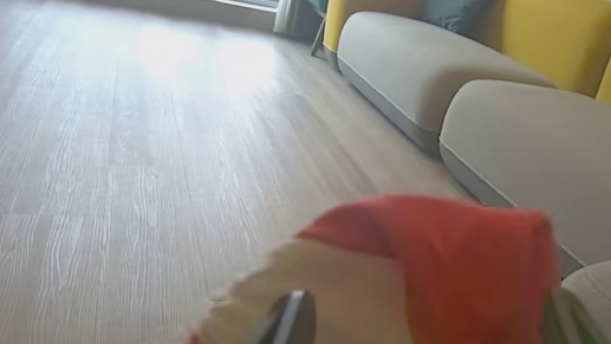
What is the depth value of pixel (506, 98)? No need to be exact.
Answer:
1.6 metres
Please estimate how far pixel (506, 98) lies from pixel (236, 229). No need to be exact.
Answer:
0.9 metres
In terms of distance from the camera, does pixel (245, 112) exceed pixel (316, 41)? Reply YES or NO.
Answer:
NO
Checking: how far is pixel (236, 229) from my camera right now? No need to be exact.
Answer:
1.4 metres
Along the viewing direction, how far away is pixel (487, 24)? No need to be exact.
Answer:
2.6 metres
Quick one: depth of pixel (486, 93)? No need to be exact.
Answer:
1.7 metres
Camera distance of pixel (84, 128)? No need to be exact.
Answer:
1.8 metres
